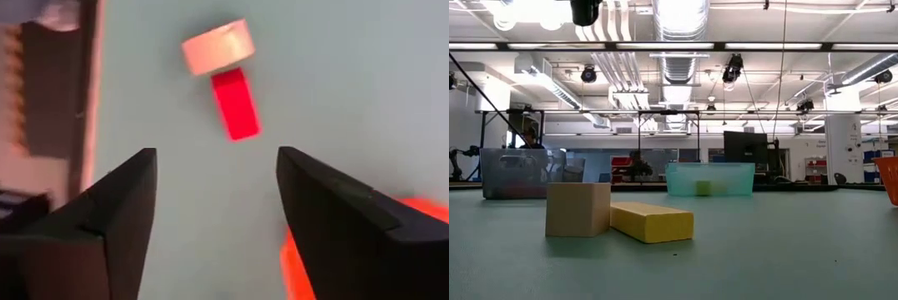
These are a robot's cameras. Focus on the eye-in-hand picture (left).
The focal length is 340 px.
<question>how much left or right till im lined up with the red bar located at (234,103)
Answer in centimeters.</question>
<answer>To line the gripper up with the red bar located at (234,103), it needs to move 2.5 centimeters to the right.</answer>
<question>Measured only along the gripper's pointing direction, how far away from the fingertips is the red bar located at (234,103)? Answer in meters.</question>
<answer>The forward offset of the red bar located at (234,103) from the gripper's fingertips along the tool axis is 0.191 meters.</answer>
